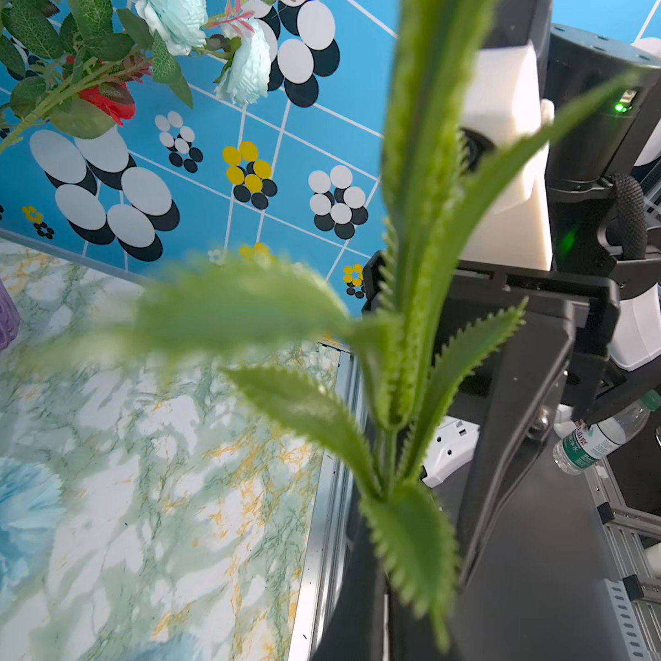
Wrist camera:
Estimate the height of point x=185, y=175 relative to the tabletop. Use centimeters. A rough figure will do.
19 cm

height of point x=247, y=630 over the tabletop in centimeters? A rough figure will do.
0 cm

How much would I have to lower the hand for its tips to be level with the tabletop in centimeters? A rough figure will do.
43 cm

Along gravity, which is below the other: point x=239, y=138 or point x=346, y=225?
point x=346, y=225

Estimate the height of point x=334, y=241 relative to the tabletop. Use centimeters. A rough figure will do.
18 cm

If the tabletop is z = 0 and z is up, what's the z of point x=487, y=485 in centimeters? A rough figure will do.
44 cm

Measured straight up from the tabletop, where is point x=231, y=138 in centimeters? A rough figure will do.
27 cm

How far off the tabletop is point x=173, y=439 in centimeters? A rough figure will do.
0 cm

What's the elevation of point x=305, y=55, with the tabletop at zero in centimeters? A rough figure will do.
41 cm

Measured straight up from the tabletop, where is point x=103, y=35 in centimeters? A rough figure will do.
40 cm

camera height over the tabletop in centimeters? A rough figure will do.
53 cm

